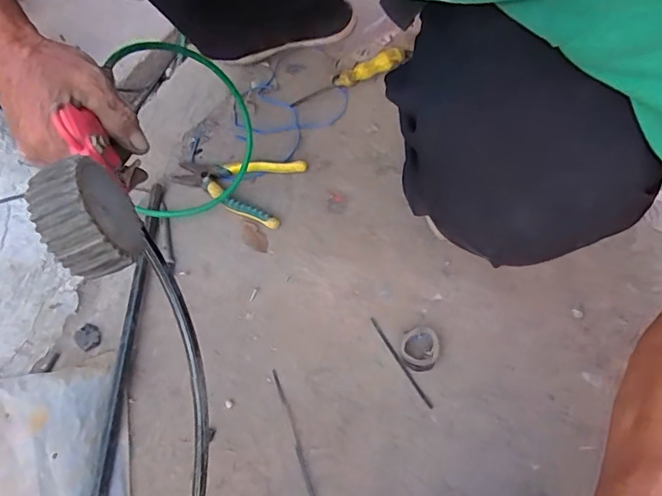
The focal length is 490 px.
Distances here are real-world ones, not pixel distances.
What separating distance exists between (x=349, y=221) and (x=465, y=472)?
31.7cm

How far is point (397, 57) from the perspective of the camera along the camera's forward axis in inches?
30.91

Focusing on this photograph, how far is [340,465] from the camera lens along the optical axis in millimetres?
464

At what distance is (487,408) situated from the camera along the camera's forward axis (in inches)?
18.45

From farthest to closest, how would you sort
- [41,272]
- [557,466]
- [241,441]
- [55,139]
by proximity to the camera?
[41,272] > [241,441] > [557,466] > [55,139]

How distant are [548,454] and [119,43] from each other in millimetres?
1059

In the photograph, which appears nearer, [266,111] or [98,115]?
[98,115]

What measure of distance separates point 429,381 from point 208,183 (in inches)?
15.76

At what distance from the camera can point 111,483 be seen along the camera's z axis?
18.45 inches

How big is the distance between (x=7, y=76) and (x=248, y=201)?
33.7 cm

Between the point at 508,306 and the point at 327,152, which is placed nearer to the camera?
the point at 508,306

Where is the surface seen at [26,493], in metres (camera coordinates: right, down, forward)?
(-0.297, 0.239, 0.477)

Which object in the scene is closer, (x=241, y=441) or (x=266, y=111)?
(x=241, y=441)

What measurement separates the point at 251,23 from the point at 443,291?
16.95 inches

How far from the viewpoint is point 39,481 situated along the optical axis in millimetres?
481

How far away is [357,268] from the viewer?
0.585 meters

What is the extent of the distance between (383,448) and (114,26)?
1.015 meters

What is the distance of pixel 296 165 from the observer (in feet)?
2.221

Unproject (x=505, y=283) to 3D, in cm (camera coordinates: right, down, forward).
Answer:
(19.6, 4.1, 55.3)

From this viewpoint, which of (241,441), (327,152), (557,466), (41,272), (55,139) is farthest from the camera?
(327,152)

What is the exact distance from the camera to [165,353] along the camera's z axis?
0.556 meters

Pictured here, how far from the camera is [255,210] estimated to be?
65.0 centimetres

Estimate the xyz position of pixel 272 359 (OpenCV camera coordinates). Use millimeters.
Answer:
(-64, 121, 533)
